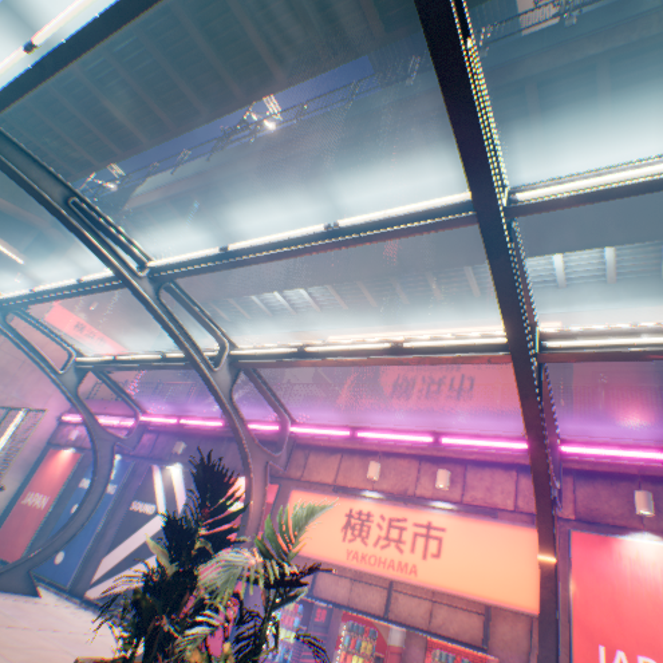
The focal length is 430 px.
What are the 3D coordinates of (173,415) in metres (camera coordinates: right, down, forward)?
(-5.67, 3.05, 15.78)

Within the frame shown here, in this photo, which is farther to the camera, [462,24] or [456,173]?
[456,173]

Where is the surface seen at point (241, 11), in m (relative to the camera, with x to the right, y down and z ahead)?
(-2.51, -9.05, 12.28)

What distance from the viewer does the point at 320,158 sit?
16145 mm

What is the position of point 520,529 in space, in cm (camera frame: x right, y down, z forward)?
(405, 424, 896)

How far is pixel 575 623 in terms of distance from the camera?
306 inches

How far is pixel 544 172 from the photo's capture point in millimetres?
13501

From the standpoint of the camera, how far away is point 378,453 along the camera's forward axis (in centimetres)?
1195

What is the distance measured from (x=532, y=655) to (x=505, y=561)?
1585mm

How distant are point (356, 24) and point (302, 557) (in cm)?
1478

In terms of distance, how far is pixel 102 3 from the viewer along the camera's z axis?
39.1ft

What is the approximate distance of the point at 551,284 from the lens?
17.8 m

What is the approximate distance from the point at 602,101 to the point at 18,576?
849 inches

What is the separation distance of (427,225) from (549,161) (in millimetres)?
10450

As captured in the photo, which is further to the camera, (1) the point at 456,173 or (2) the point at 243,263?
(1) the point at 456,173

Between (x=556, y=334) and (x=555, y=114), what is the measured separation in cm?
900

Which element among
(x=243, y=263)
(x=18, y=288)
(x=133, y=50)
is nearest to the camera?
(x=243, y=263)

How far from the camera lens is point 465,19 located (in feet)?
13.2

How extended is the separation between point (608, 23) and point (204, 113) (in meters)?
12.8

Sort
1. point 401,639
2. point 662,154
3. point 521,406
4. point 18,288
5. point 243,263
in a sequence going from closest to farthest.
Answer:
point 521,406 → point 243,263 → point 401,639 → point 662,154 → point 18,288

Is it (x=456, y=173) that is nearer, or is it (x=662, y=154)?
(x=662, y=154)

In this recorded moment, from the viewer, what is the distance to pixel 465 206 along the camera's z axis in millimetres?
5750

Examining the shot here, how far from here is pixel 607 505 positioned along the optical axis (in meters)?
8.63
